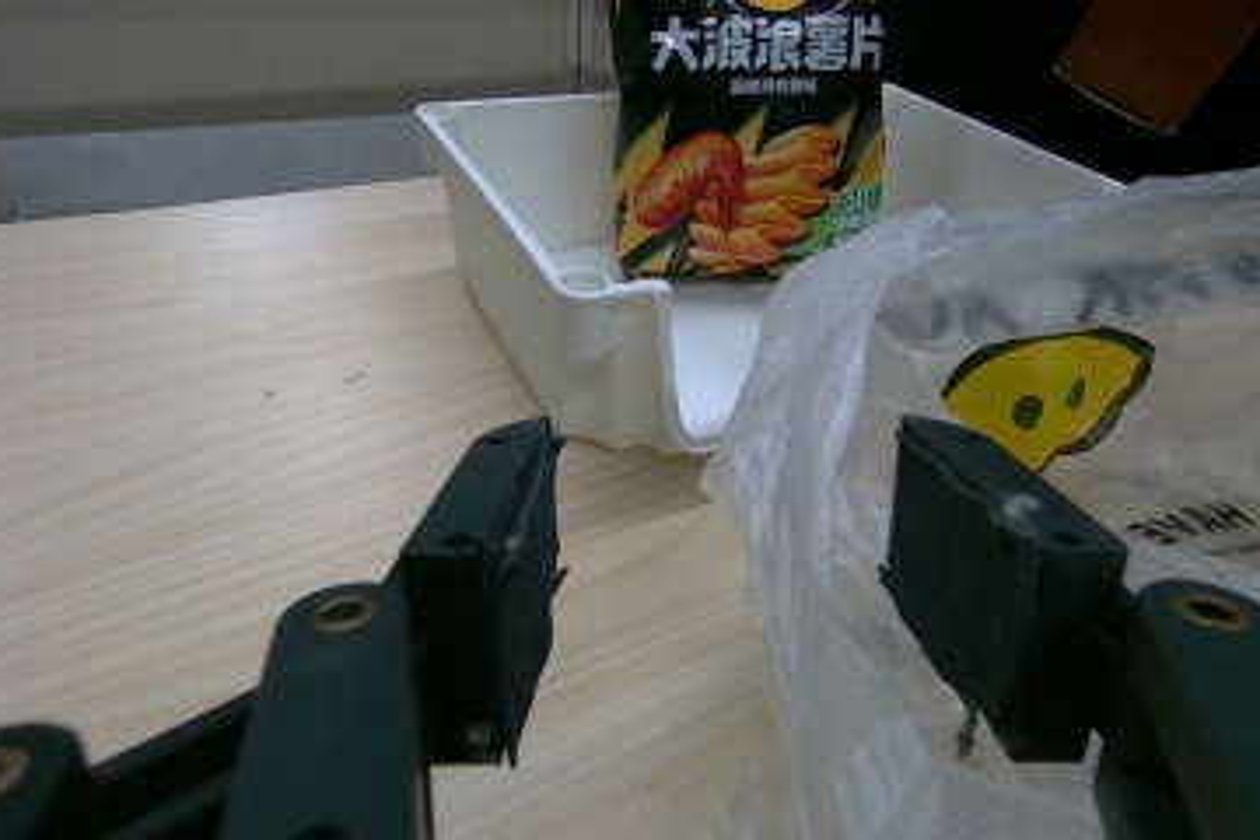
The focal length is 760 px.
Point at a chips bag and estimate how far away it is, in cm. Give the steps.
Pixel: (750, 148)
Opposite edges: (617, 138), (880, 138)
Apparent size = 880 − 617 = 263 px
True size ≈ 12.8 cm
Depth = focal length × true size / apparent size = 760 × 12.8 / 263 = 37.0 cm
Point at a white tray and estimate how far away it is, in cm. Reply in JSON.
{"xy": [631, 351], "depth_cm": 25.6}
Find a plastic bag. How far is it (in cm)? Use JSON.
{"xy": [1223, 274], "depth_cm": 23.9}
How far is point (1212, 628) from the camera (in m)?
0.063
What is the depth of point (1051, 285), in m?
0.229
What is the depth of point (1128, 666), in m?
0.067
